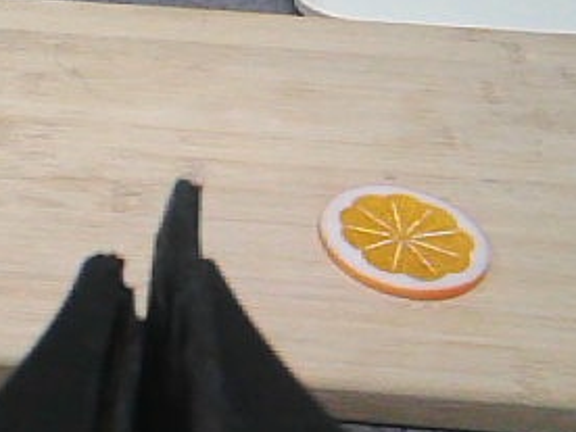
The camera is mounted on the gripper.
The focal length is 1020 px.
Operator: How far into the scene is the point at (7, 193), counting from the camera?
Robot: 0.367 meters.
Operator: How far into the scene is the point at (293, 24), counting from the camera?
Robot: 0.496 meters.
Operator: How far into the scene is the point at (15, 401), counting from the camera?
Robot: 0.085 meters.
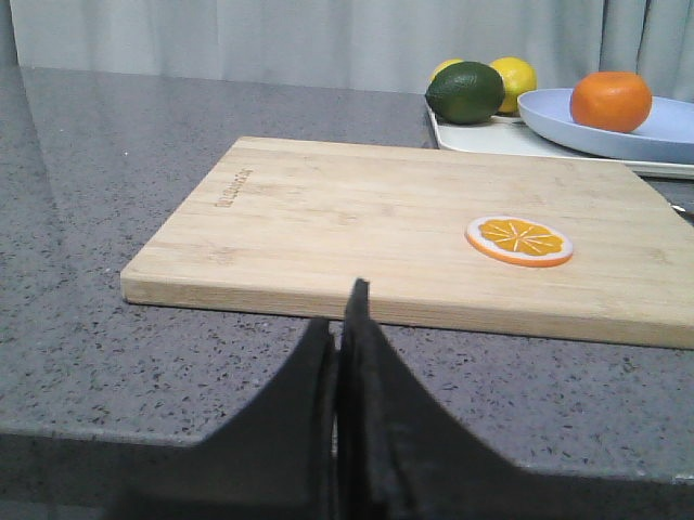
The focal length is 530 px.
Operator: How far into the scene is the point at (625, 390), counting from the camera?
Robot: 0.224 meters.
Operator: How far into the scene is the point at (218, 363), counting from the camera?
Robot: 0.225 meters.
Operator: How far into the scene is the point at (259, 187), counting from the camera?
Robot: 0.362 meters.
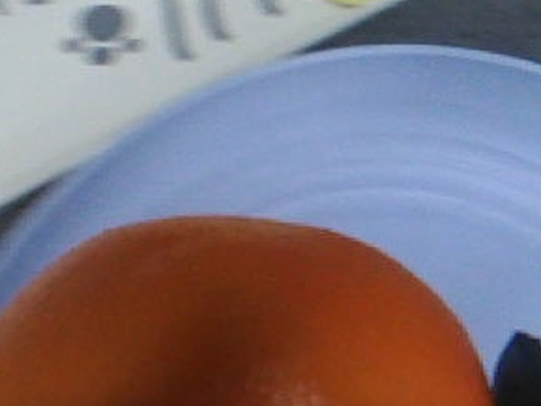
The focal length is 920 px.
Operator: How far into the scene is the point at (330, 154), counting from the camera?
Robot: 0.249 meters.
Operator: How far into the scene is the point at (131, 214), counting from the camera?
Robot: 0.232 meters.
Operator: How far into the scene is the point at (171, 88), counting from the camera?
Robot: 0.261 meters.
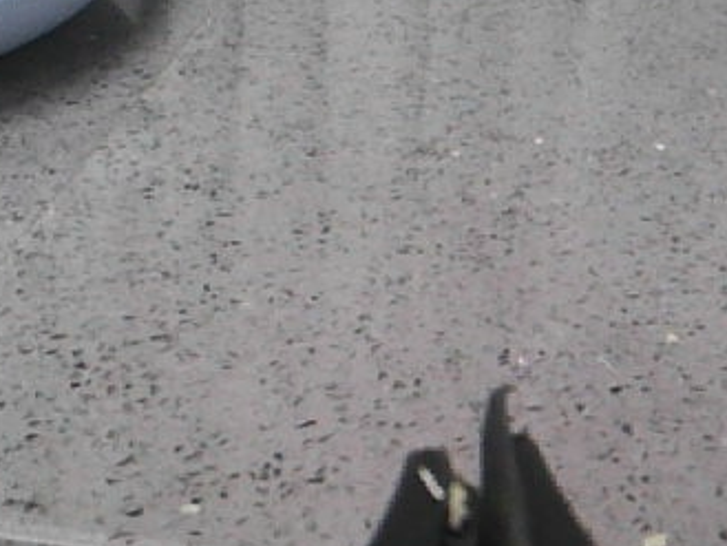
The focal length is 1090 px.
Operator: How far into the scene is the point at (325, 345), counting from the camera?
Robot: 0.227 meters.
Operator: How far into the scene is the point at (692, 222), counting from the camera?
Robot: 0.271 meters.
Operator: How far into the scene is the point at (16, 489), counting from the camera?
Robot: 0.194 meters.
